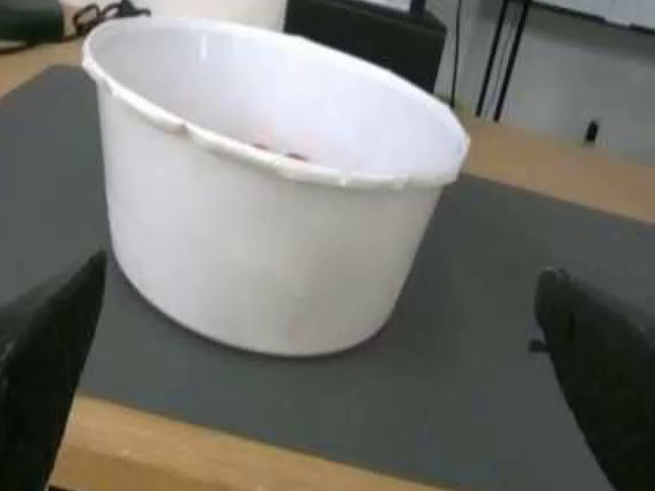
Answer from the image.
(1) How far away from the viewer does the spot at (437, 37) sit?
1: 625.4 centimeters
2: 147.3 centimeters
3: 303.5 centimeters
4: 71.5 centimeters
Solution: 4
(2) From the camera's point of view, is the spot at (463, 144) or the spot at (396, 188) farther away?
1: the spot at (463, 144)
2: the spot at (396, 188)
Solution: 1
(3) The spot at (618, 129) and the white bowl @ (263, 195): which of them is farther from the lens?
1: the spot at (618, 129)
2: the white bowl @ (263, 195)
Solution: 1
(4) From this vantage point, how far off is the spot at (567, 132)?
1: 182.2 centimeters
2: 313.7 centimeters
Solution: 2
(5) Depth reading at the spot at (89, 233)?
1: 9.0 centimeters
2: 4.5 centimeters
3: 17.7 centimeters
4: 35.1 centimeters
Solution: 4
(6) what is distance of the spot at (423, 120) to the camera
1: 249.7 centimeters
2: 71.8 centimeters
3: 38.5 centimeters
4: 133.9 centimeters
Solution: 3
